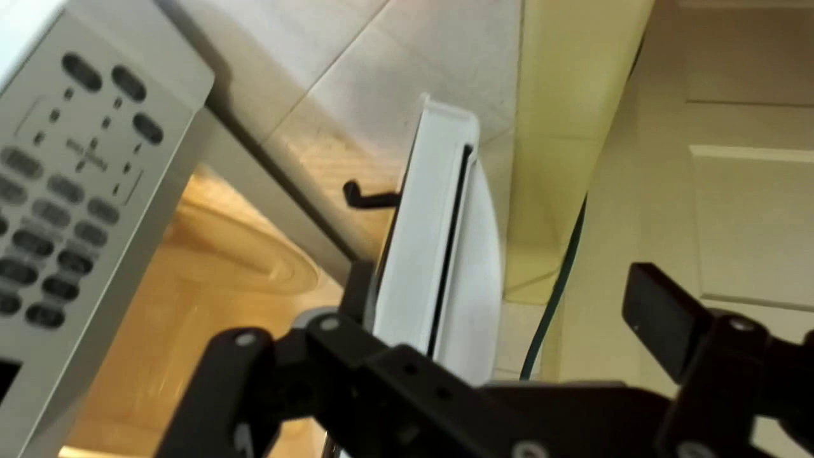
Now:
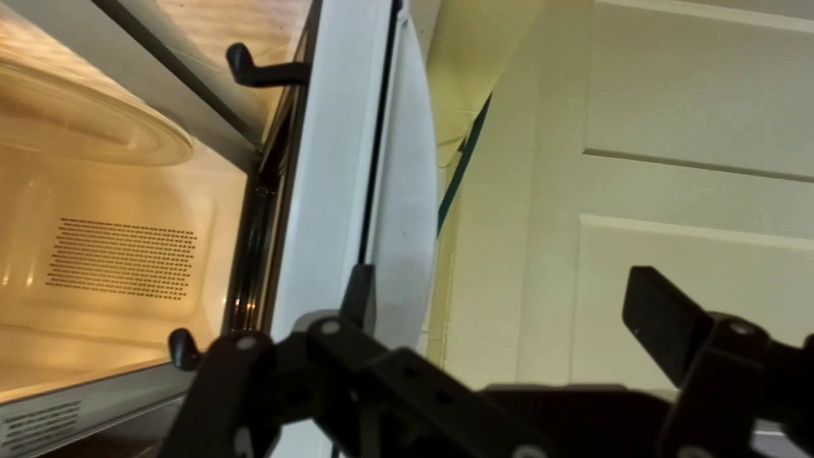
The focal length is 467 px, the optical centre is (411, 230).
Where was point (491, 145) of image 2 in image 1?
[593, 285]
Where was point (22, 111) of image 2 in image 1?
[202, 247]
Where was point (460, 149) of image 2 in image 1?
[555, 285]
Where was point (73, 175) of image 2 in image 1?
[224, 304]
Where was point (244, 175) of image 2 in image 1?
hidden
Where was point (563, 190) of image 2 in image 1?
hidden
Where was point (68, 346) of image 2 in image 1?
hidden
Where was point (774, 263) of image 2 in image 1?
out of view
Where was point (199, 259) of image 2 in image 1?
hidden
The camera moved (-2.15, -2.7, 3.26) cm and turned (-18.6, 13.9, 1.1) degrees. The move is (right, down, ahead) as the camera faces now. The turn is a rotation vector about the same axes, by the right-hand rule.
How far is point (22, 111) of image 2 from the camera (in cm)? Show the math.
In image 1: (202, 247)
Lens distortion: small
Without the rotation = (202, 247) rotated by (18.6, -13.9, -1.1) degrees = (30, 87)
Disparity in y = 87 − 111 = -24 px
Pixels from centre = 87 − 230 = -143 px
Depth = (focal length × move down − pixels from centre × move ahead) / disparity = (467 × (-2.7) − (-143) × 3.26) / (-24) = (-1260.9 − (-466.18)) / (-24) = -794.72 / (-24) = 33.1 cm
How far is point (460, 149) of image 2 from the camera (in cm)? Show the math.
In image 1: (555, 285)
Lens distortion: small
Without the rotation = (555, 285) rotated by (18.6, -13.9, -1.1) degrees = (437, 130)
Disparity in x = 437 − 460 = -23 px
Pixels from centre = 437 − 411 = 26 px
Depth = (focal length × move right − pixels from centre × move ahead) / disparity = (467 × (-2.15) − 26 × 3.26) / (-23) = (-1004.05 − 84.76) / (-23) = -1088.81 / (-23) = 47.3 cm
